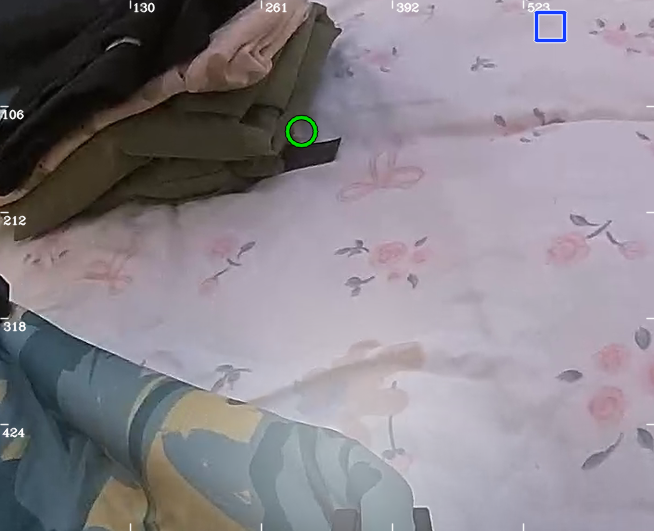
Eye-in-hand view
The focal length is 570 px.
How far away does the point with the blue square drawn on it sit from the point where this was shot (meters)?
0.343
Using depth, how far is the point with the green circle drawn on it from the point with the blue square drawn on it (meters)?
0.181
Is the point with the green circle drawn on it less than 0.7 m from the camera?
Yes.
